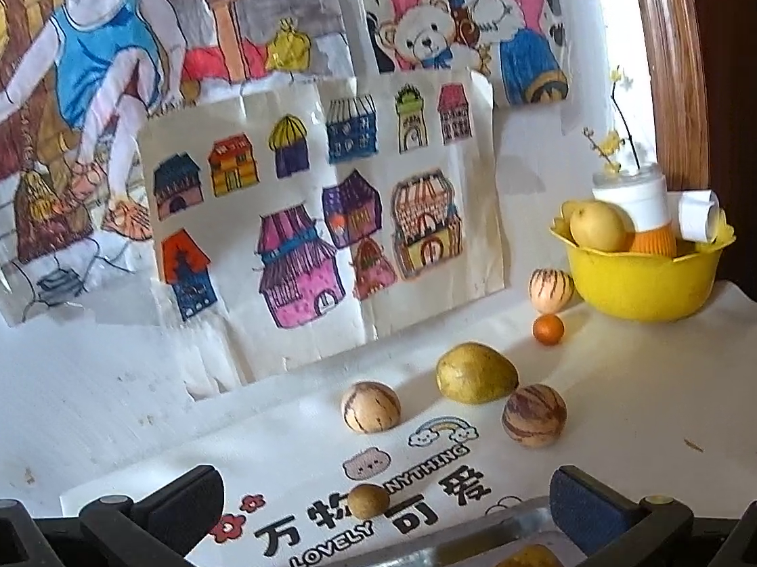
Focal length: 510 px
1. In a photo editor, should I drag the yellow fruit at (596,225) left or right to bring it horizontally closer to the green fruit at (472,372)?
left
2. Suppose you stand behind the camera facing the same way. Which shoulder, left or right, is the yellow bowl at (638,287) closer to?
right
3. To crop this photo so the yellow fruit at (596,225) stays in but the green fruit at (472,372) is cut off, which side should I trim from, right or left?
left
